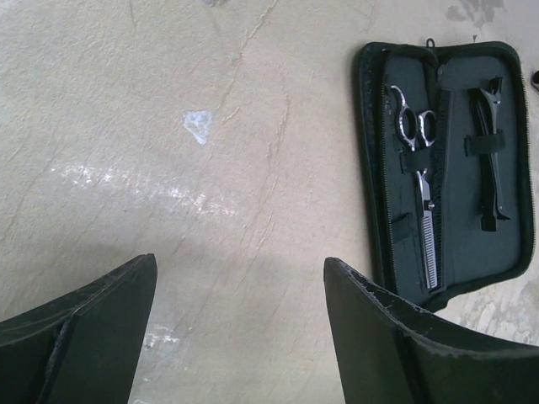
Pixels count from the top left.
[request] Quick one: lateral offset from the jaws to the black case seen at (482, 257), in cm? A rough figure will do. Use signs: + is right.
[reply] +21
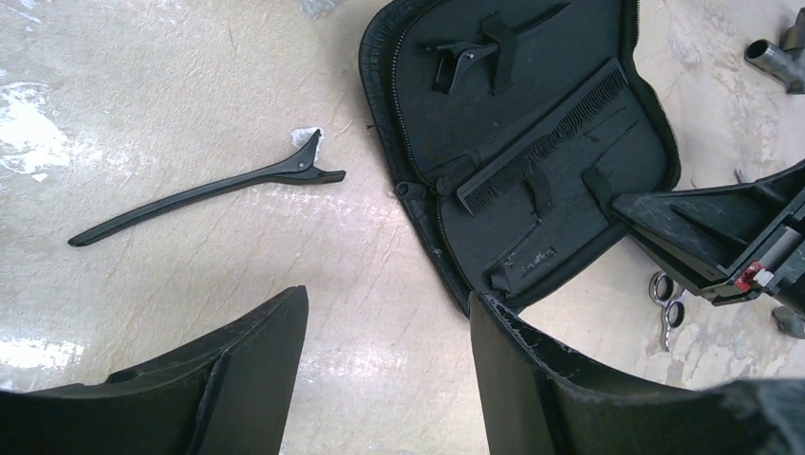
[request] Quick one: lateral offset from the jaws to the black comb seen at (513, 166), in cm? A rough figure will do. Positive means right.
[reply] +7
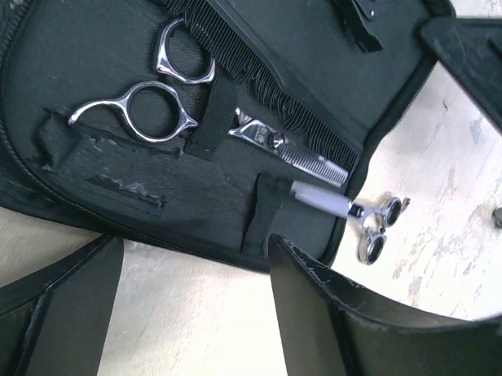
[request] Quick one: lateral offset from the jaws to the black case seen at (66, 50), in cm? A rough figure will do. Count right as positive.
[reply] -4
